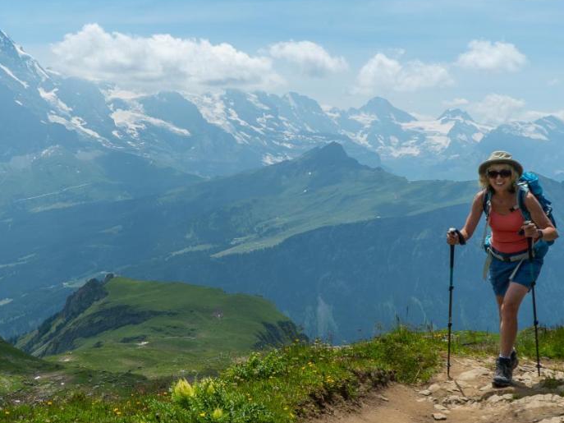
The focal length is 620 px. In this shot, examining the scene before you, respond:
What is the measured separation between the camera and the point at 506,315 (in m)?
14.2

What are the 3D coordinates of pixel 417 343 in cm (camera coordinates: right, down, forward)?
(369, 369, 1777)

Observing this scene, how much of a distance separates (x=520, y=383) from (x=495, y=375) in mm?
535

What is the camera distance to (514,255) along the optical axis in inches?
568

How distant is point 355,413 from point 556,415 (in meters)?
3.60

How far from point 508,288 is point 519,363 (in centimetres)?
285

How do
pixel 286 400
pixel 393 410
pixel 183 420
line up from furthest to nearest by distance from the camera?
pixel 393 410, pixel 286 400, pixel 183 420

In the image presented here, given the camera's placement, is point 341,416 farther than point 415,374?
No

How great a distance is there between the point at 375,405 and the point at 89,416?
6.13 metres

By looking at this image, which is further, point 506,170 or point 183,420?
point 506,170

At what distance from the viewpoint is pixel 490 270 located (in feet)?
49.9

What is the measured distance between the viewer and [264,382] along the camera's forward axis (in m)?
12.3

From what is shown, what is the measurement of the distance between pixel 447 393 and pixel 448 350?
2187mm

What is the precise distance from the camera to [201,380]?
11258mm

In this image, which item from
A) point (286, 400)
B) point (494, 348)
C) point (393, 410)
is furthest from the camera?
point (494, 348)

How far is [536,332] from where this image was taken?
14.4 metres

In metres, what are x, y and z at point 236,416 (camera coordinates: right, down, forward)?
(-0.74, 3.25, 9.75)

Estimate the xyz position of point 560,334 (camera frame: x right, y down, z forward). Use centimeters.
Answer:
(772, 349, 1847)

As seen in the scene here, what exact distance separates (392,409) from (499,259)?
425 centimetres

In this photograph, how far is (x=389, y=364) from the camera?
51.2ft

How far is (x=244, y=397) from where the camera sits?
10466 mm

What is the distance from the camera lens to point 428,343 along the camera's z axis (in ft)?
59.1
